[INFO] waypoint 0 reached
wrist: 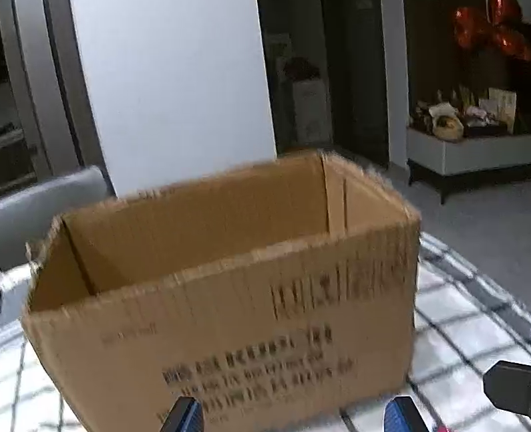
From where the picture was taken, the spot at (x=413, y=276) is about 235 mm away.
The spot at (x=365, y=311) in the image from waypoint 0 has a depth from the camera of 236 mm.
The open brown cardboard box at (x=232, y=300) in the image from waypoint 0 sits 208 mm from the camera.
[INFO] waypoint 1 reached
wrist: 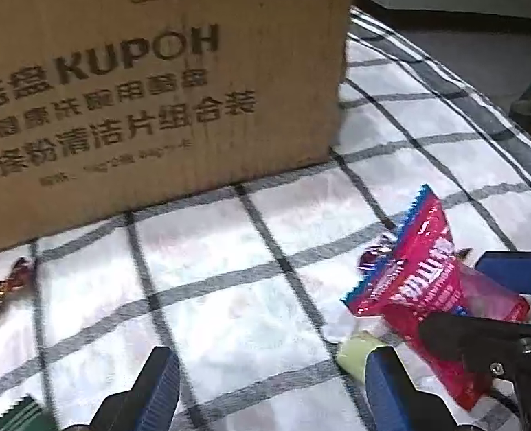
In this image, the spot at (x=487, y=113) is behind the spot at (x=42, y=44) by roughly 156 mm.
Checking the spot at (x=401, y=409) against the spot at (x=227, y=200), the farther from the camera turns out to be the spot at (x=227, y=200).
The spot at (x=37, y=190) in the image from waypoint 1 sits 175 mm from the camera.
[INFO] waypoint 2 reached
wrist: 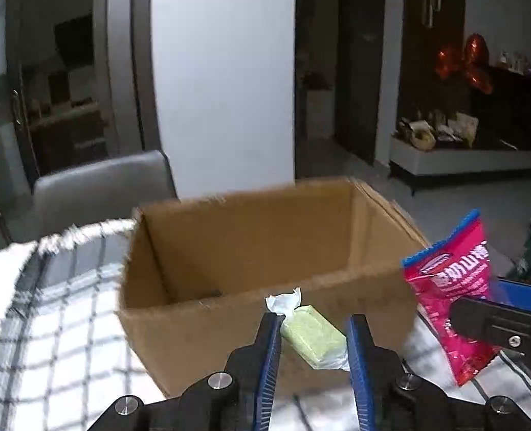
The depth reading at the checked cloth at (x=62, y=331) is 350 mm.
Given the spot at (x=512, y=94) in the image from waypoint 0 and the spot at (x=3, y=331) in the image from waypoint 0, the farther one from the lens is the spot at (x=512, y=94) in the image from waypoint 0.
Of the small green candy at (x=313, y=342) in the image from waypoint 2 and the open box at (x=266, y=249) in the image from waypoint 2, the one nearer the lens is the small green candy.
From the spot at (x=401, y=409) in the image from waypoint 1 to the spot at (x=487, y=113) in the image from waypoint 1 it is 274 mm.
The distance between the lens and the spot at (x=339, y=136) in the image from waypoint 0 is 3564 mm.
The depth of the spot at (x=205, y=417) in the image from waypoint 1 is 142 mm.
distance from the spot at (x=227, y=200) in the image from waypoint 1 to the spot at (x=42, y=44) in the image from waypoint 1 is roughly 121 mm
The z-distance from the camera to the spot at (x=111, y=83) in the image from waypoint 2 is 1304 mm.
